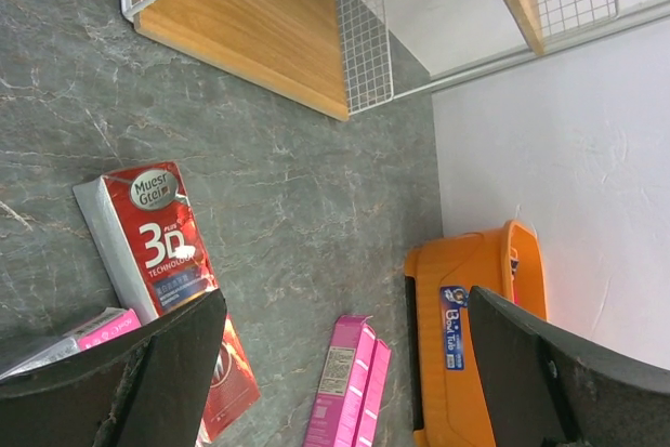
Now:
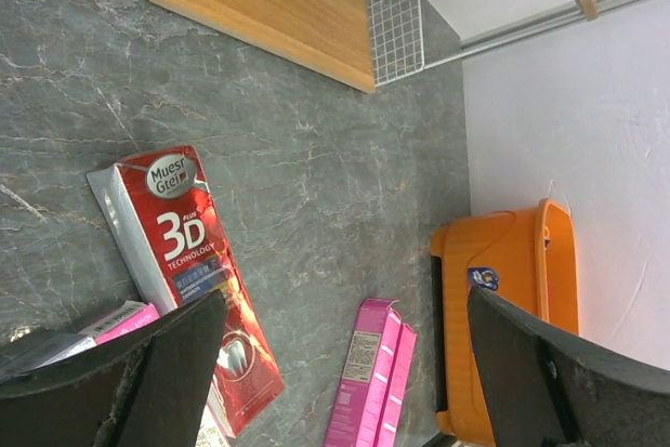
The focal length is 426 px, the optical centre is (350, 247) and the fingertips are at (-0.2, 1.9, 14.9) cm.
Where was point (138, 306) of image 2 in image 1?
[118, 312]
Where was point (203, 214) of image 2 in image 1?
[183, 226]
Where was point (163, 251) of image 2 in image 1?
[145, 259]
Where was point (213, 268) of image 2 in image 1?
[192, 278]
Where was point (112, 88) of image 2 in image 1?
[99, 109]
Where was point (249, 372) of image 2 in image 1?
[226, 379]
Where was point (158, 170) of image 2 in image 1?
[141, 183]
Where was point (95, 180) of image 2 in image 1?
[81, 192]
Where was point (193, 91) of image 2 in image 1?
[175, 114]
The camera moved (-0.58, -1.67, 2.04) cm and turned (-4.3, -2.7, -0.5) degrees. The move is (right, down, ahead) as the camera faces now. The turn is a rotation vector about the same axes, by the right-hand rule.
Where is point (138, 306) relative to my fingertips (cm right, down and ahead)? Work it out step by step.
Same point in image 1: (118, 312)
Lens distortion: small
Without the rotation = (118, 312) rotated by (4.3, 2.7, 0.5) degrees = (145, 277)
Parallax in y = 277 − 306 = -29 px
Pixels from centre = 277 − 247 = 30 px
Depth = (focal length × move down − pixels from centre × move ahead) ÷ parallax = (426 × (-1.67) − 30 × 2.04) ÷ (-29) = (-711.42 − 61.2) ÷ (-29) = -772.62 ÷ (-29) = 26.6 cm
Right of the camera ≈ -13.4 cm
Down from the camera ≈ 3.8 cm
Offset = (right, down, depth) − fingertips = (-13.4, 3.8, 26.6) − (-0.2, 1.9, 14.9) = (-13.2, 1.9, 11.7) cm
Between the fingers? no
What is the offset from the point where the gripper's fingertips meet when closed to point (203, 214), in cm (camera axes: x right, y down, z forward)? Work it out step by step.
Same point in image 1: (183, 226)
Lens distortion: small
Without the rotation = (183, 226) rotated by (4.3, 2.7, 0.5) degrees = (205, 193)
Parallax in y = 193 − 214 = -21 px
Pixels from centre = 193 − 247 = -54 px
Depth = (focal length × move down − pixels from centre × move ahead) ÷ parallax = (426 × (-1.67) − (-54) × 2.04) ÷ (-21) = (-711.42 − (-110.16)) ÷ (-21) = -601.26 ÷ (-21) = 28.6 cm
Right of the camera = (x − centre x) × depth ÷ focal length = (203 − 350) × 28.6 ÷ 426 = -9.9 cm
Down from the camera = (y − centre y) × depth ÷ focal length = (214 − 247) × 28.6 ÷ 426 = -2.2 cm
Offset = (right, down, depth) − fingertips = (-9.9, -2.2, 28.6) − (-0.2, 1.9, 14.9) = (-9.7, -4.1, 13.7) cm
Between the fingers? no
